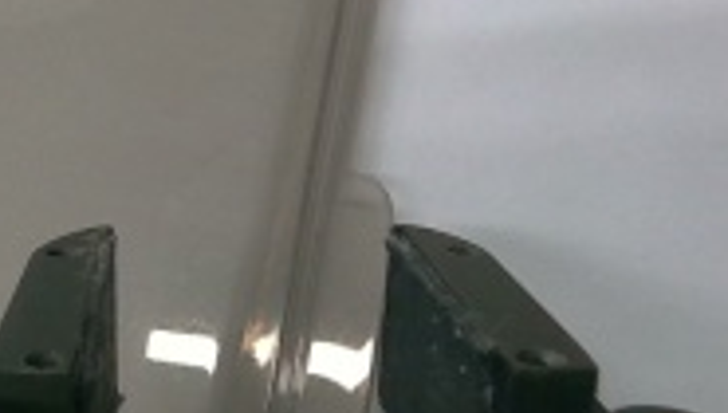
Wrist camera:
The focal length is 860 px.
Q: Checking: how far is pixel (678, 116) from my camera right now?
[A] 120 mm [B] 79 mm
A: A
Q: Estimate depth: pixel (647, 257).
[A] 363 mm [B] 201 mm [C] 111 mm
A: C
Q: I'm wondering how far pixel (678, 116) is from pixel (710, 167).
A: 9 mm
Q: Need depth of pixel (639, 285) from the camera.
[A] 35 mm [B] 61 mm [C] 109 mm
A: C
